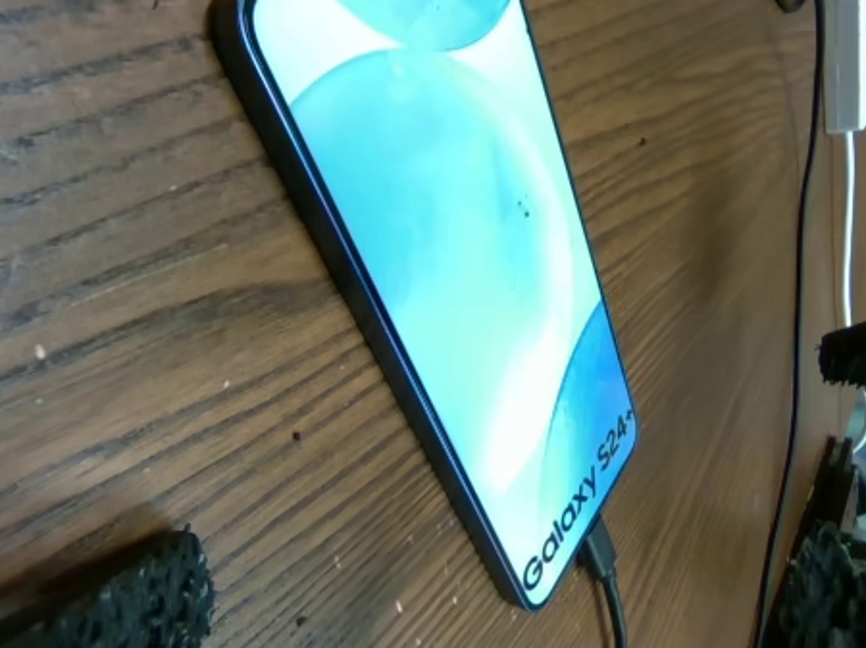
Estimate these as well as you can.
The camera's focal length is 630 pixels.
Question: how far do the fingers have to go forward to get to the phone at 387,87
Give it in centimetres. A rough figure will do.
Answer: Approximately 5 centimetres.

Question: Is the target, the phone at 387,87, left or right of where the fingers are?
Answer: The answer is left.

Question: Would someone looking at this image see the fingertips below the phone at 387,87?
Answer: Yes.

